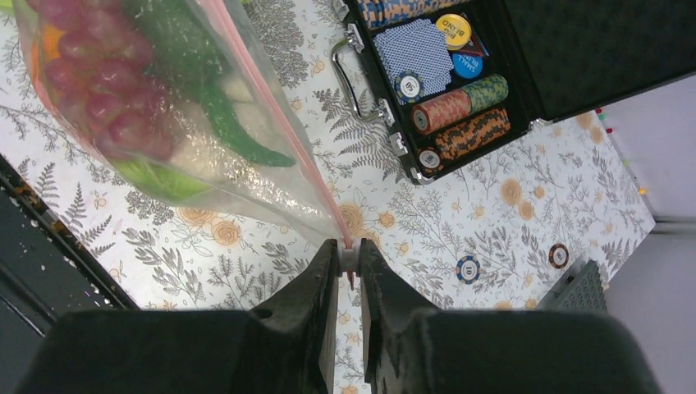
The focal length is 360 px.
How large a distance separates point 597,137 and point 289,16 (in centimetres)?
53.6

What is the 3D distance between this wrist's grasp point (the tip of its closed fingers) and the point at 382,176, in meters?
0.320

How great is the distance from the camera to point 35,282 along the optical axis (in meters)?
0.337

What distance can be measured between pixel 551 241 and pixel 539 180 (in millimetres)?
98

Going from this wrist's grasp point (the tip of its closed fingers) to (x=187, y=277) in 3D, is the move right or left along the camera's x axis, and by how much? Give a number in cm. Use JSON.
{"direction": "left", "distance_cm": 17.7}

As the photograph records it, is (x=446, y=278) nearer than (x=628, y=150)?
Yes

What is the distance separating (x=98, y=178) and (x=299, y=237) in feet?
0.715

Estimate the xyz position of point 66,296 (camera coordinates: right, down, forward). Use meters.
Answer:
(-0.281, 0.094, 0.345)

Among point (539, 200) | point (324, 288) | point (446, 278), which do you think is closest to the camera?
point (324, 288)

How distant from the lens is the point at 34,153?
34.1 centimetres

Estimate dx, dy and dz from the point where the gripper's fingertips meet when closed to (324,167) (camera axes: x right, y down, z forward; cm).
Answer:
(-3.2, -6.0, 28.8)

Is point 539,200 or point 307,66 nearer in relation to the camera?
point 307,66

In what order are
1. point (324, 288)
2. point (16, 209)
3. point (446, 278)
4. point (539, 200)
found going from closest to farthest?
point (324, 288) < point (16, 209) < point (446, 278) < point (539, 200)

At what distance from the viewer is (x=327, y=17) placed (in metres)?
0.444

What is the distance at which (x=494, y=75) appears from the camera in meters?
0.486

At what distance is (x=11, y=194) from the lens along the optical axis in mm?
336

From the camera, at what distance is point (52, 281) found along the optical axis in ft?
1.123

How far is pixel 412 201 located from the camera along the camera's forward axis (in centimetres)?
47.7

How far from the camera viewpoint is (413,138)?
44.6cm

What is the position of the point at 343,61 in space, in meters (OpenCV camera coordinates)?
(-0.010, -0.177, 0.448)

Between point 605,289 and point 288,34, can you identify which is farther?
point 605,289

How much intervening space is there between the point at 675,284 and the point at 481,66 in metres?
0.469

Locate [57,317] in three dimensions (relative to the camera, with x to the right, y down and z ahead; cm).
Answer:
(-28.7, 11.3, 34.3)

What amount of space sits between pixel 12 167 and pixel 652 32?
699 mm

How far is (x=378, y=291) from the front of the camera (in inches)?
3.48

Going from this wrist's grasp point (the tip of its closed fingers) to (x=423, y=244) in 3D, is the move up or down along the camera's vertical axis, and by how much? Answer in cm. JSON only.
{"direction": "down", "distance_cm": 4.0}

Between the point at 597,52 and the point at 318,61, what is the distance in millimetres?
354
